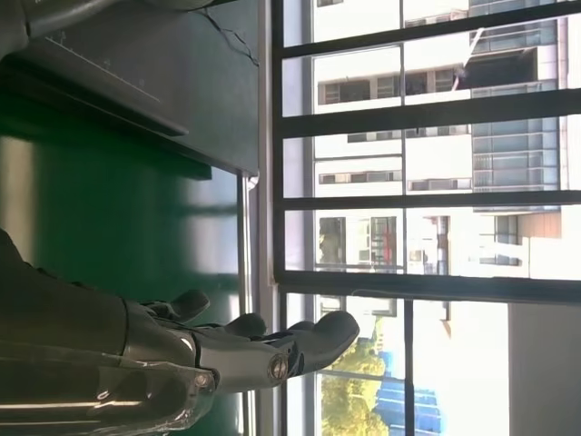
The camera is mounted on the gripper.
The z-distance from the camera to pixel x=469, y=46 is 2.50 meters.
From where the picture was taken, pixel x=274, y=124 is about 2.75 meters away.
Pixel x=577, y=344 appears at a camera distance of 2.14 meters.
